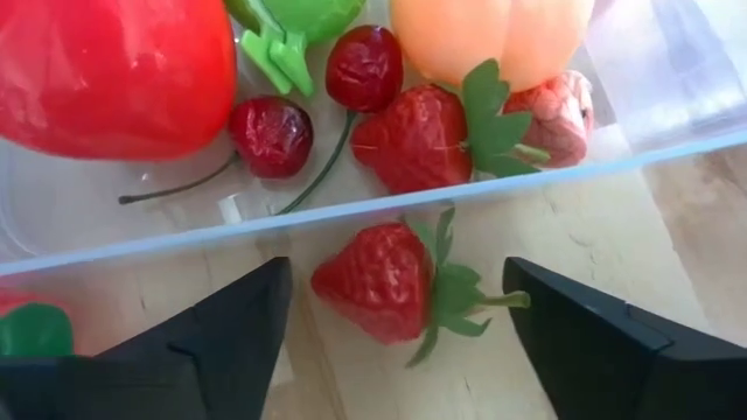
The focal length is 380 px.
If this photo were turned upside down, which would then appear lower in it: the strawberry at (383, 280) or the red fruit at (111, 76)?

the red fruit

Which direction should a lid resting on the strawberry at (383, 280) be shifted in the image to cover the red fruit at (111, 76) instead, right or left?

left

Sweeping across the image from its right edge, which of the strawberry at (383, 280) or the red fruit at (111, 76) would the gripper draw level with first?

the strawberry

